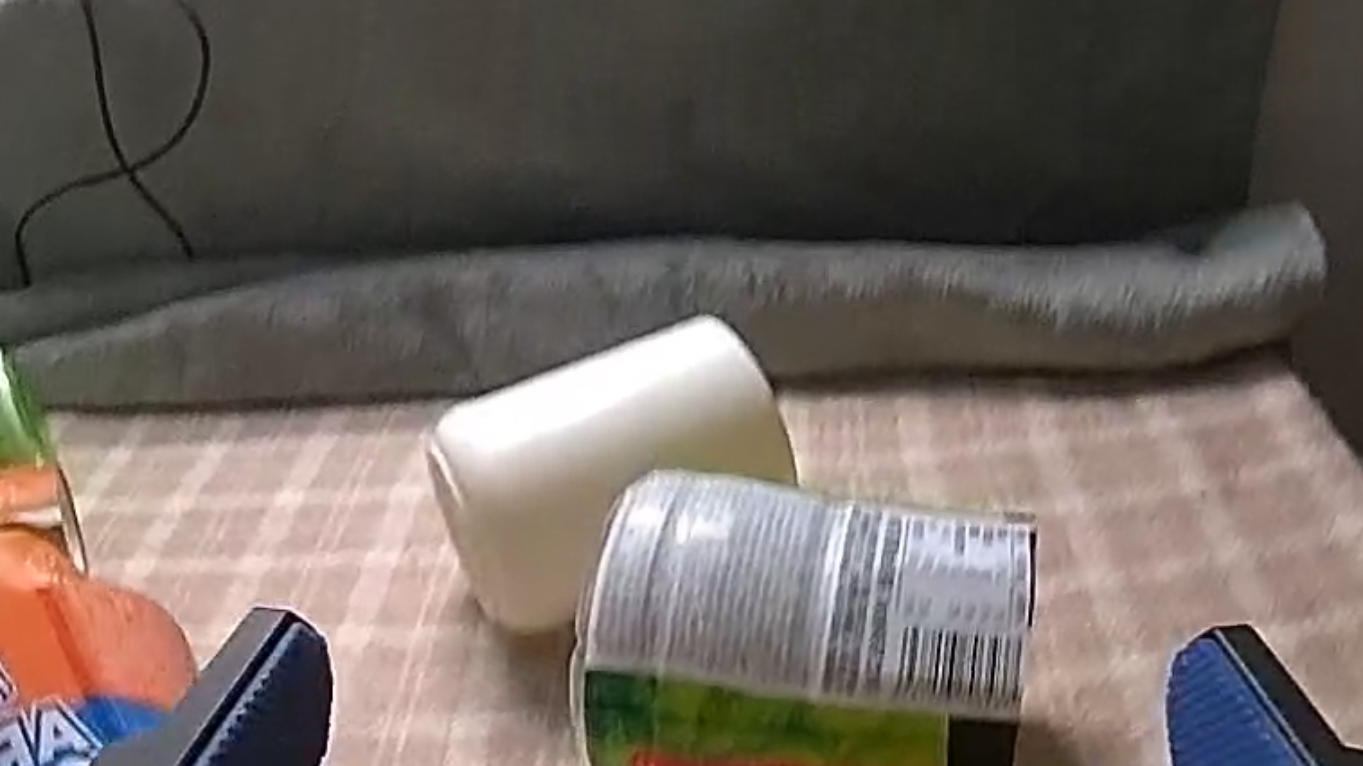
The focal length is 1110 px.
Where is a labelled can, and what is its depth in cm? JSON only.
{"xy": [788, 653], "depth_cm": 22.0}
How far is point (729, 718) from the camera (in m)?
0.219
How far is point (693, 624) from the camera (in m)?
0.223
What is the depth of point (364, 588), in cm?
34.6
